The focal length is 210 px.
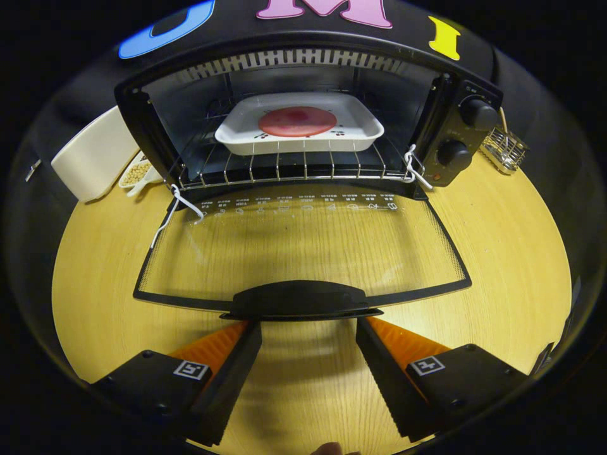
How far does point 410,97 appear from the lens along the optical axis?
0.156 m

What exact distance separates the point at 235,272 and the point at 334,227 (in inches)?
4.39

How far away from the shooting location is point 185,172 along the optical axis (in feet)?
0.641

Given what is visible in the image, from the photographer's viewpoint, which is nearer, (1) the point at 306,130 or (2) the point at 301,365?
(2) the point at 301,365

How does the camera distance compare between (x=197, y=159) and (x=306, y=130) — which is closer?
(x=306, y=130)

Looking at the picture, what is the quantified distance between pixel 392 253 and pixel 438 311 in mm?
86

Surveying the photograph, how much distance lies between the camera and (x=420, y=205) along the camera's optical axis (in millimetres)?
228

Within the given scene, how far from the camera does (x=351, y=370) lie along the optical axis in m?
0.133

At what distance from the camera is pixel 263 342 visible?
151 millimetres

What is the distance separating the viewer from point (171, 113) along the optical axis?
147 mm

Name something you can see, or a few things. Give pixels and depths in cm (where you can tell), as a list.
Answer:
- table (499, 253)
- door handle (300, 299): 13.6 cm
- white dish (282, 146): 16.9 cm

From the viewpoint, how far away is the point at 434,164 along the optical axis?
0.615 ft

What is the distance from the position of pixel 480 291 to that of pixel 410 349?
0.537 ft

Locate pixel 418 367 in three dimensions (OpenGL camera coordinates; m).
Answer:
(0.049, -0.068, -0.058)

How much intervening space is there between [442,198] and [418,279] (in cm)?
14.4

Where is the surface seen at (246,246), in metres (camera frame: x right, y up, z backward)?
(-0.058, -0.021, -0.202)

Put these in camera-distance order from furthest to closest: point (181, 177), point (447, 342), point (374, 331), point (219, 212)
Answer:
1. point (219, 212)
2. point (181, 177)
3. point (447, 342)
4. point (374, 331)

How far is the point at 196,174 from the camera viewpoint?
0.211 meters
